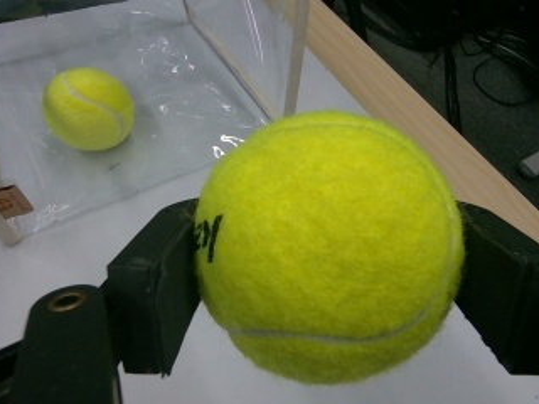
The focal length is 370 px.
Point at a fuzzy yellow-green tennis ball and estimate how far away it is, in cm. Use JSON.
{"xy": [329, 253], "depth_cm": 7.1}
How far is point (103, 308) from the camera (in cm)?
6.2
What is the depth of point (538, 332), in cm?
7.0
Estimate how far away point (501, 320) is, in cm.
7.4
